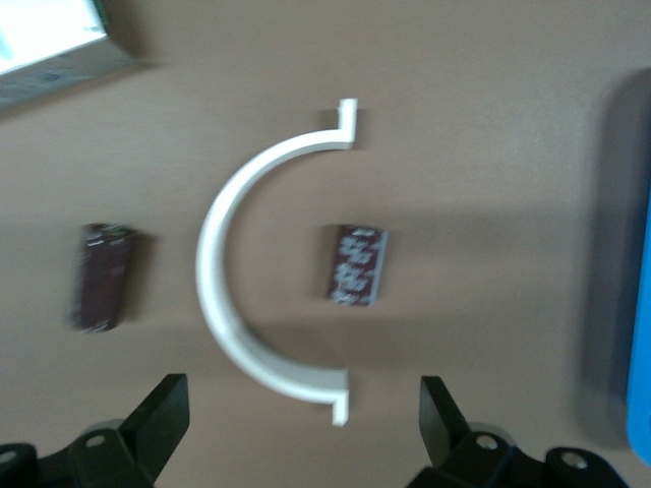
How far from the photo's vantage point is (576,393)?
0.915ft

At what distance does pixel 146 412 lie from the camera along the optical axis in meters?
0.12

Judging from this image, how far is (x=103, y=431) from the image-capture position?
0.358ft

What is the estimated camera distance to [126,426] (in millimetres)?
116

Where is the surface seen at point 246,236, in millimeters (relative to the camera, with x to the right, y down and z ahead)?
(-53, -8, 256)

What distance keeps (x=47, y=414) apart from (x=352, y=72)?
12.05 inches

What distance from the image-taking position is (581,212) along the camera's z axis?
26.0cm

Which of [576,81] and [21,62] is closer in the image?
[21,62]

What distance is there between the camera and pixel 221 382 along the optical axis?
270mm

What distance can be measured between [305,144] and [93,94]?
0.14 meters

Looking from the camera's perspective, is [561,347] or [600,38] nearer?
[600,38]

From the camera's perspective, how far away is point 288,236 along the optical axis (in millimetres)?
257

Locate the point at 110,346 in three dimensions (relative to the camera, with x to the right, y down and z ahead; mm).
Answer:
(-147, 66, 264)

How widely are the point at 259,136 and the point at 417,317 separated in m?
0.16

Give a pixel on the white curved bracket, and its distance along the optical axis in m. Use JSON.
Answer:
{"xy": [212, 260], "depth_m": 0.237}

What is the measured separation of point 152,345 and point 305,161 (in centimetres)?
16.0

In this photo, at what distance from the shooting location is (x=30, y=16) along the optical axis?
0.649 ft
